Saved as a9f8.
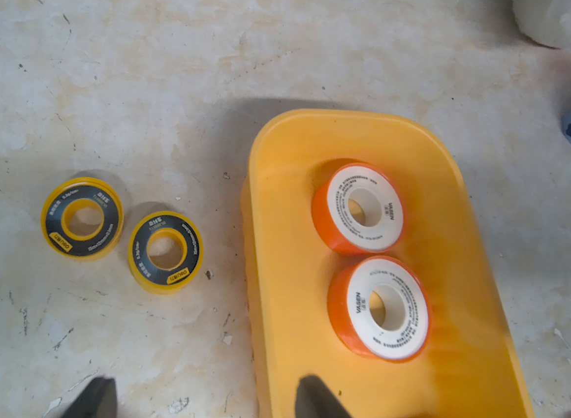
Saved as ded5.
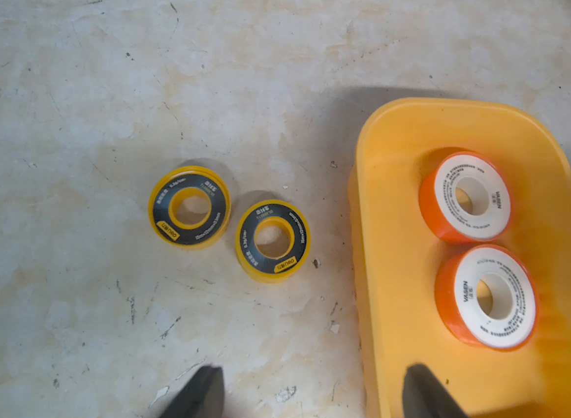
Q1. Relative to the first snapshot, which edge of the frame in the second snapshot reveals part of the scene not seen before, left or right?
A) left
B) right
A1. A)

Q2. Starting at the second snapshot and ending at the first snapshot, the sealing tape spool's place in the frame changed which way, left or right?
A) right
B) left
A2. B)

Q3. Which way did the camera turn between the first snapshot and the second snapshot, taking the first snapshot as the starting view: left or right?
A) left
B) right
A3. A)

